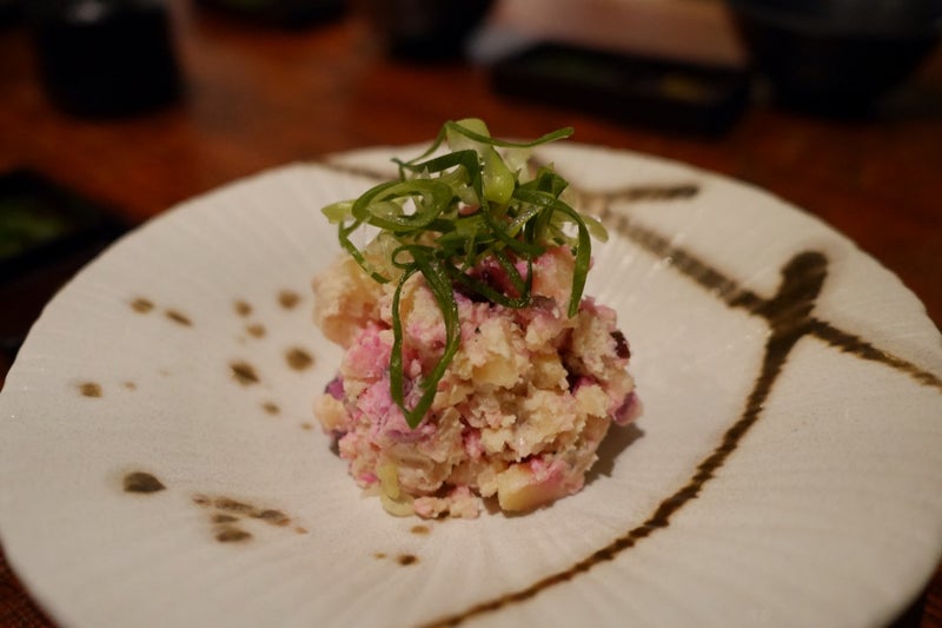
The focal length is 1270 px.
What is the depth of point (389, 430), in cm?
29.8
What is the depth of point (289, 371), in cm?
35.3
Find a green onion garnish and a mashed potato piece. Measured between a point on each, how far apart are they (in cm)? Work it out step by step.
Green onion garnish: pixel (462, 233), depth ≈ 30.0 cm
Mashed potato piece: pixel (481, 396), depth ≈ 30.1 cm
Difference in the image plane ≈ 3.9 cm
Depth difference = 30.1 - 30.0 = 0.1 cm
Straight-line distance = √(difference in the image plane² + depth difference²) = √(3.9² + 0.1²) = 3.9 cm
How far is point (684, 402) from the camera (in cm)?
33.3
